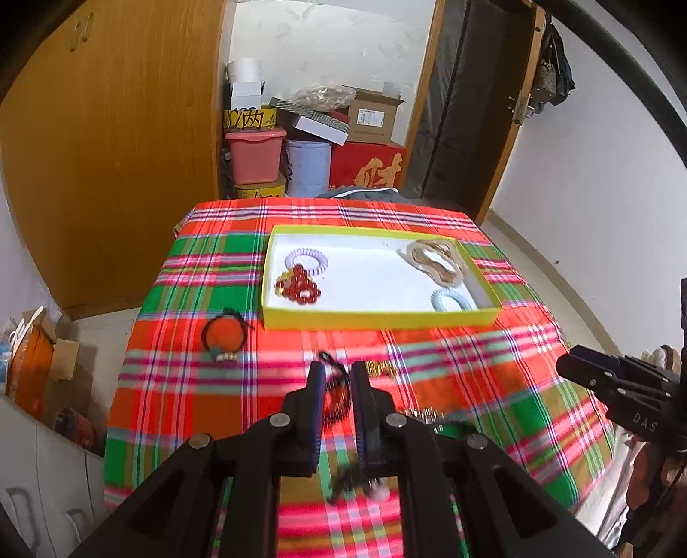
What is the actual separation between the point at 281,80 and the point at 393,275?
1090 mm

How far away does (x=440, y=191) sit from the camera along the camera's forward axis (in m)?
1.92

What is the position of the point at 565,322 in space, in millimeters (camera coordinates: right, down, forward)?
(1360, 135, 1170)

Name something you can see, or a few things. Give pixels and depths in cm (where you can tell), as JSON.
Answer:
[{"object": "tabletop", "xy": [472, 386], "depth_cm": 24.0}, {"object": "lilac coil hair tie", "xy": [306, 261]}, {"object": "pale blue coil hair tie", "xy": [451, 299]}, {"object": "dark beaded bracelet", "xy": [337, 401]}, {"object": "yellow-rimmed tray", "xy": [369, 319], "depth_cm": 26.0}, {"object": "red bead bracelet", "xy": [299, 285]}]

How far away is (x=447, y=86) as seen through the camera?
49.38 inches

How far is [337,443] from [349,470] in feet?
0.09

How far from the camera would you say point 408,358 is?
257 millimetres

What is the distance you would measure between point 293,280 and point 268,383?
0.369ft

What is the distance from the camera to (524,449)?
0.19 meters

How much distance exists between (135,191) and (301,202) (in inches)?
20.46

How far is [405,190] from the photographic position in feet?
5.97

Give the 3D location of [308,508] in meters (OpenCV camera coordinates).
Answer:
(-0.024, 0.153, 0.148)

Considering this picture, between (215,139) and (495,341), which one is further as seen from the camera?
(215,139)

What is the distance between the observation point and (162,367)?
0.669 feet

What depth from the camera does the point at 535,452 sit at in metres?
0.18

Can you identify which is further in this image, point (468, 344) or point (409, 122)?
point (409, 122)

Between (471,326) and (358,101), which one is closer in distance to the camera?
(471,326)

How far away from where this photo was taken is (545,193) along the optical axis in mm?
1345
